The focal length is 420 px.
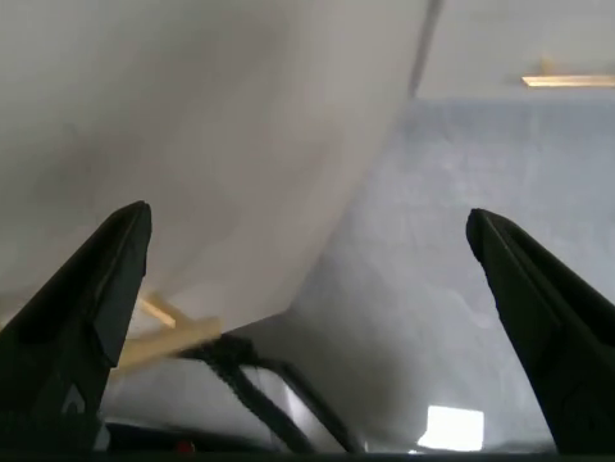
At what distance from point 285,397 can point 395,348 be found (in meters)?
0.27

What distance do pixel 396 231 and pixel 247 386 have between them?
0.37 meters

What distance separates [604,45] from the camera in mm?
513

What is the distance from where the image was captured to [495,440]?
0.68m

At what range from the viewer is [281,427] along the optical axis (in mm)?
499

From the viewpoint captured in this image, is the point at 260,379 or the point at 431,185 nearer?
the point at 260,379

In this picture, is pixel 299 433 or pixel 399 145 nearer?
pixel 299 433

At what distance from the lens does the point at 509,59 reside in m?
0.55

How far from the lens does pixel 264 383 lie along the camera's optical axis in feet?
1.69

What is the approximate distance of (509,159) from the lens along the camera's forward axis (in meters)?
0.72

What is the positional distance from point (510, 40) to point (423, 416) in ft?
1.85

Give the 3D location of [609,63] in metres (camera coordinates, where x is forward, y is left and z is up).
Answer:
(0.548, -0.380, 0.211)

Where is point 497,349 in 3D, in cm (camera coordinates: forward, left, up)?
(68.9, -30.4, -19.0)

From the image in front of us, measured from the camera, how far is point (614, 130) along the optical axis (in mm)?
710

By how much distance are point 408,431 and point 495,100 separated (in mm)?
577

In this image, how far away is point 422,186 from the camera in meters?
0.73

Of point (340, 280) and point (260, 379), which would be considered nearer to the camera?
point (260, 379)

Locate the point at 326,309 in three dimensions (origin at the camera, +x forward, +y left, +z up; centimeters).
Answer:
(73.7, -3.2, -13.8)

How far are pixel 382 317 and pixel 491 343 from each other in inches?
6.89

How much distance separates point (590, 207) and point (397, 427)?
18.75 inches

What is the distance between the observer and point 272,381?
51.5 centimetres
